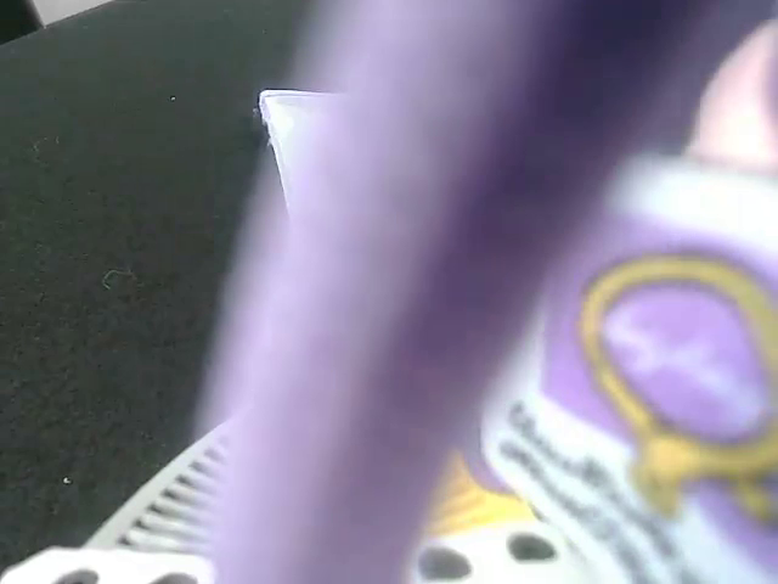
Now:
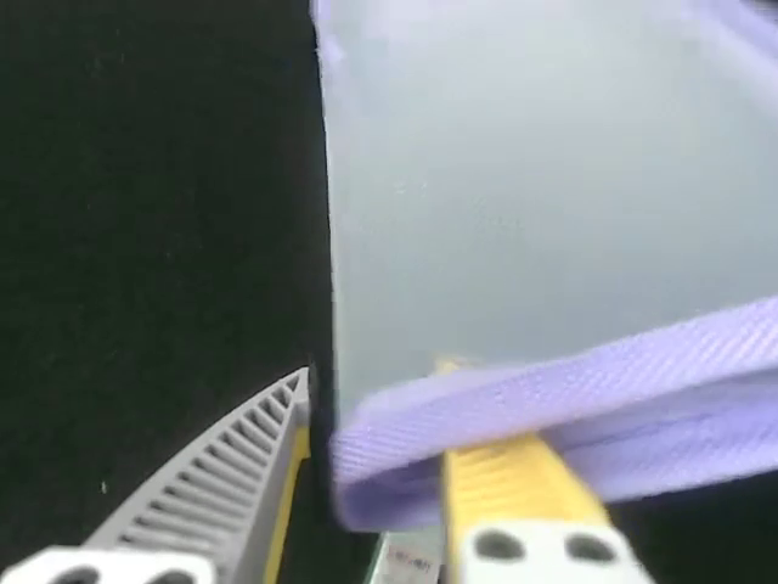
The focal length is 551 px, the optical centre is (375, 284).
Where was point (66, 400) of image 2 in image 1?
[37, 418]
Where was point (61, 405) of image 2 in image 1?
[34, 423]
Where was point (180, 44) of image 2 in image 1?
[112, 123]
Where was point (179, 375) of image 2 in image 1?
[131, 384]
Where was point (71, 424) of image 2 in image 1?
[43, 436]
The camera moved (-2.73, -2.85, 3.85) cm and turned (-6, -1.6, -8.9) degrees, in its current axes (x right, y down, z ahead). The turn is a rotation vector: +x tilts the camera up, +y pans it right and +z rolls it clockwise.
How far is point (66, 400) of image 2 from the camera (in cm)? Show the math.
Same point in image 1: (37, 418)
Lens distortion: small
With the camera's turn undone = (37, 418) rotated by (6, 1.6, 8.9) degrees = (51, 306)
Shift in y = 306 - 400 = -94 px
Pixels from centre = 306 - 284 = 22 px
Depth = (focal length * move down - pixels from centre * move ahead) / shift = (551 * (-2.85) - 22 * 3.85) / (-94) = (-1570.35 - 84.7) / (-94) = -1655.05 / (-94) = 17.6 cm
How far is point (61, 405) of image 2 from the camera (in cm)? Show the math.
Same point in image 1: (34, 423)
Lens distortion: small
With the camera's turn undone = (34, 423) rotated by (6, 1.6, 8.9) degrees = (48, 310)
Shift in y = 310 - 405 = -95 px
Pixels from centre = 310 - 284 = 26 px
Depth = (focal length * move down - pixels from centre * move ahead) / shift = (551 * (-2.85) - 26 * 3.85) / (-95) = (-1570.35 - 100.1) / (-95) = -1670.45 / (-95) = 17.6 cm
